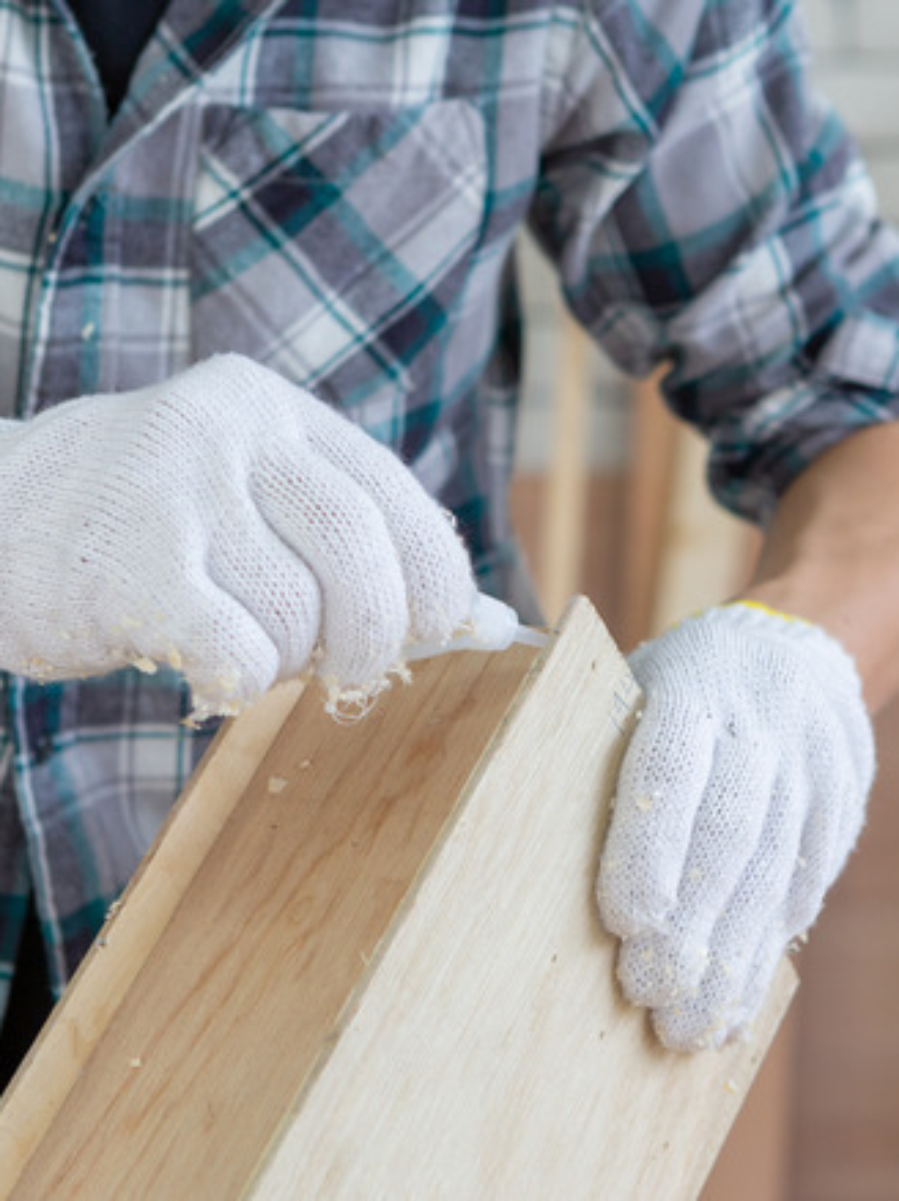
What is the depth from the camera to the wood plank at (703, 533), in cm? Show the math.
Edges: (688, 431), (657, 635)
Real size parallel to the image plane ≈ 21.8 cm
Apparent size = √((688 − 657)² + (635 − 431)²) = 206 px
Focal length ≈ 1770 px
Distance = focal length × real size / apparent size = 1770 × 21.8 / 206 = 187.3 cm
